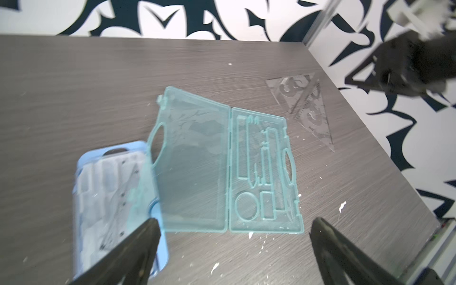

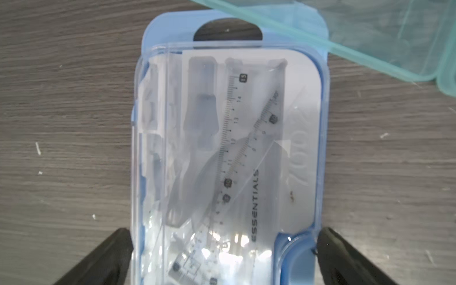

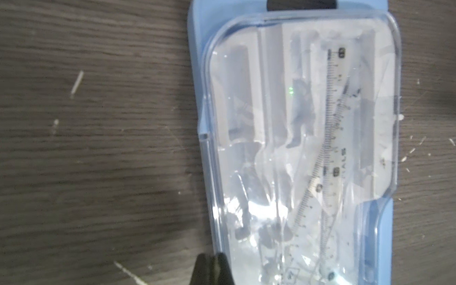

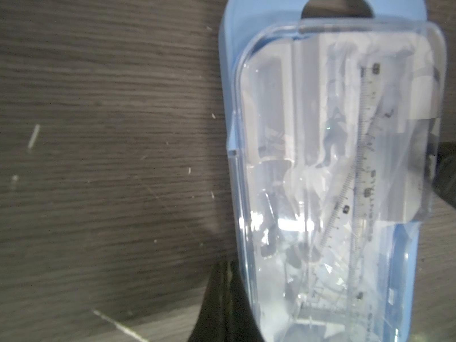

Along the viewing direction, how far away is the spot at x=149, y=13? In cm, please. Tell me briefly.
The spot at x=149, y=13 sits 7.0 centimetres from the camera.

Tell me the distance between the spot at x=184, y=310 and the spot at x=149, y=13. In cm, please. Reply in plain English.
Straight-line distance, the spot at x=184, y=310 to the spot at x=149, y=13: 12.6 centimetres.

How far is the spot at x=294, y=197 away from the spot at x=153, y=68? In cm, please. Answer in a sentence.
The segment joining the spot at x=294, y=197 and the spot at x=153, y=68 has a length of 7.9 centimetres.

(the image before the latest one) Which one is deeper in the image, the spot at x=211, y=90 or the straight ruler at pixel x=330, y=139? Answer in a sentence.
Comparing the straight ruler at pixel x=330, y=139 with the spot at x=211, y=90, the object at greater depth is the straight ruler at pixel x=330, y=139.

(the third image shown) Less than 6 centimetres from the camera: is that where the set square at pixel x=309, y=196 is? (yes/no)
no

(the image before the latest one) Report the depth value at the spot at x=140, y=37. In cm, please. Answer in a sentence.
Measured from the camera, the spot at x=140, y=37 is 8.9 centimetres away.

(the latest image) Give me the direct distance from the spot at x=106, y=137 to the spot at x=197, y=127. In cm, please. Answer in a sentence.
distance from the spot at x=106, y=137 to the spot at x=197, y=127 is roughly 3.7 centimetres

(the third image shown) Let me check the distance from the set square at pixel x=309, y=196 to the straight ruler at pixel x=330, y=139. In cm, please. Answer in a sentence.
Taking depth into account, the set square at pixel x=309, y=196 and the straight ruler at pixel x=330, y=139 are 2.6 centimetres apart.

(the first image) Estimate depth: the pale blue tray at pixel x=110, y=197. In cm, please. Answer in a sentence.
The z-distance from the camera to the pale blue tray at pixel x=110, y=197 is 23.5 centimetres.

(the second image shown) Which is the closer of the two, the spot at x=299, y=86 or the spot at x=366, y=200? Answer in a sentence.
Between the spot at x=299, y=86 and the spot at x=366, y=200, the one that comes first in depth is the spot at x=299, y=86.

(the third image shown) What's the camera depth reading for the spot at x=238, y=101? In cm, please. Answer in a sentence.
The spot at x=238, y=101 appears at a camera distance of 8.9 centimetres.

